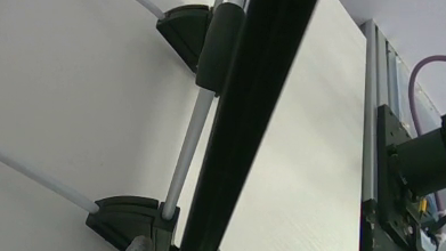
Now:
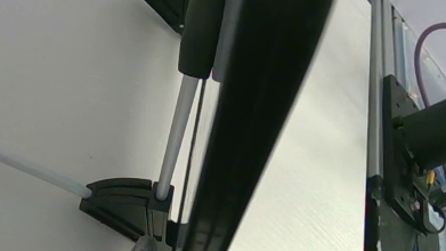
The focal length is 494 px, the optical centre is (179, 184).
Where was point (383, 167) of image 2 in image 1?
[378, 191]
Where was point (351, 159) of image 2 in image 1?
[347, 182]
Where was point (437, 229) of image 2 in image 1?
out of view
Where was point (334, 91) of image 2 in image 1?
[331, 120]
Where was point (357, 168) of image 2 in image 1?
[352, 192]
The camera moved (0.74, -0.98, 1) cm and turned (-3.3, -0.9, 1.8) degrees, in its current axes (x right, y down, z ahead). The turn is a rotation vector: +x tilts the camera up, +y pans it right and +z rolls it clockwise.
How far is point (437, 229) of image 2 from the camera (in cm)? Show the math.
Match in image 1: out of view, so can't triangulate
Estimated depth ≈ 49.9 cm
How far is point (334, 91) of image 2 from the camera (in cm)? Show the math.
Match in image 1: (331, 120)
Lens distortion: small
Without the rotation = (331, 120) rotated by (3.3, 0.9, -1.8) degrees = (338, 85)
Shift in y = 85 - 91 = -6 px, too small to triangulate
Estimated depth ≈ 47.8 cm
